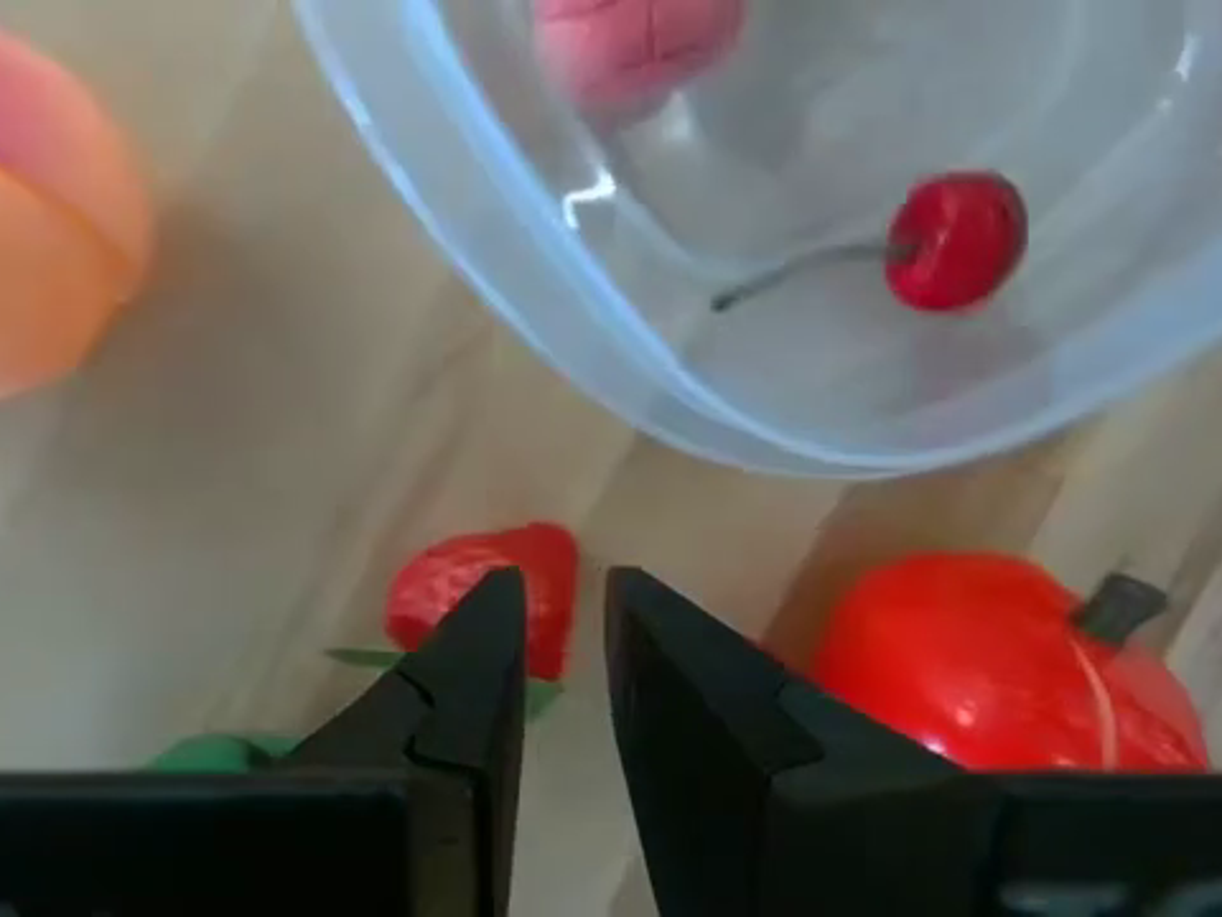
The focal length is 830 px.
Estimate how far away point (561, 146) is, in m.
0.142
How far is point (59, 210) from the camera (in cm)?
9.9
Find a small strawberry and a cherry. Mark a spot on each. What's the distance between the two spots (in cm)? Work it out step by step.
Small strawberry: pixel (551, 571), depth ≈ 13.7 cm
Cherry: pixel (955, 240), depth ≈ 14.4 cm
Gap across the image ≈ 9.2 cm
Depth gap = 14.4 − 13.7 = 0.7 cm
Straight-line distance = √(gap across the image² + depth gap²) = √(9.2² + 0.7²) = 9.2 cm
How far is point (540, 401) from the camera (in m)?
0.150
